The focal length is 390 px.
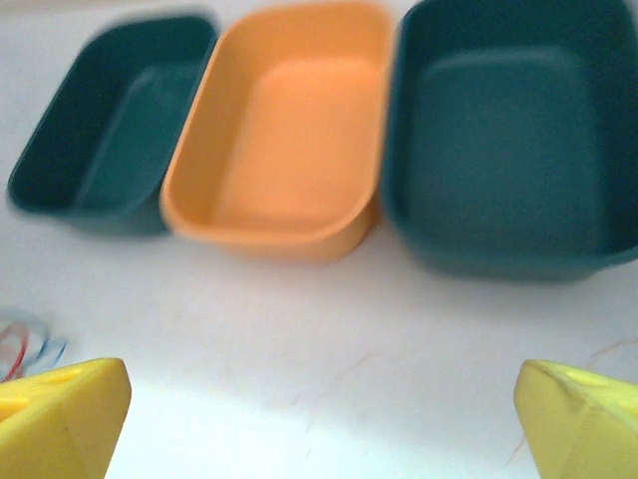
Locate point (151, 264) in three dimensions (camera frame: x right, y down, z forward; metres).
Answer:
(-0.150, 0.023, 0.352)

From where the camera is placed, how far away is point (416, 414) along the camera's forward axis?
25.2cm

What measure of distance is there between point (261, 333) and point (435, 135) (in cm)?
22.0

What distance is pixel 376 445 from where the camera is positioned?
250 mm

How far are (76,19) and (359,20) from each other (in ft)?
1.546

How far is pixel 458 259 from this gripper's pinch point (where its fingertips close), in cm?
15.8

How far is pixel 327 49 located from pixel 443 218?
0.695 feet

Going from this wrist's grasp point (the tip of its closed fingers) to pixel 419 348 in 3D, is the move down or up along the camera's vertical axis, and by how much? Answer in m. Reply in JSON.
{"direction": "down", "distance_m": 0.042}

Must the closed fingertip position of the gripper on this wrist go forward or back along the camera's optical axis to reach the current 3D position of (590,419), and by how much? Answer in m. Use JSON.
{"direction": "back", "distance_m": 0.024}

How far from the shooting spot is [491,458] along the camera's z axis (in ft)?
0.764

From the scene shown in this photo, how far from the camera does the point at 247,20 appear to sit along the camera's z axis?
370 mm

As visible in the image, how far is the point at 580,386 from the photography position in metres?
0.076

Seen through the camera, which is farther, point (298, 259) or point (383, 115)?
point (298, 259)

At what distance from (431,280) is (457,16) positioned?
230 mm

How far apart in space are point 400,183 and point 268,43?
8.09 inches

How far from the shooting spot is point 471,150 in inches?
12.70

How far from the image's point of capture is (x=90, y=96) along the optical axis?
417mm

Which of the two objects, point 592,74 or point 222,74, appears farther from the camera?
point 222,74

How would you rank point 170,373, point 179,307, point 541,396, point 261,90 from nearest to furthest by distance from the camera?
point 541,396
point 170,373
point 179,307
point 261,90

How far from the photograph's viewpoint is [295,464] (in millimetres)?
256

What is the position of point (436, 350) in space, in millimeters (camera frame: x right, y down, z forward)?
(81, 76, 266)

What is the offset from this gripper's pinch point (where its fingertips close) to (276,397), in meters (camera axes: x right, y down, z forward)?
(-0.030, 0.079, 0.183)

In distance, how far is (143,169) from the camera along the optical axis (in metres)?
0.404

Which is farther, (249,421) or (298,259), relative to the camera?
(298,259)

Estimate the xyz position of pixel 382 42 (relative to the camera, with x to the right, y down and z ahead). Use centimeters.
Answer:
(5.8, -17.5, 34.6)

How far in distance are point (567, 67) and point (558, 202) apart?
0.436 feet

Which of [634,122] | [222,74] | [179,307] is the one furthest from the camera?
[222,74]
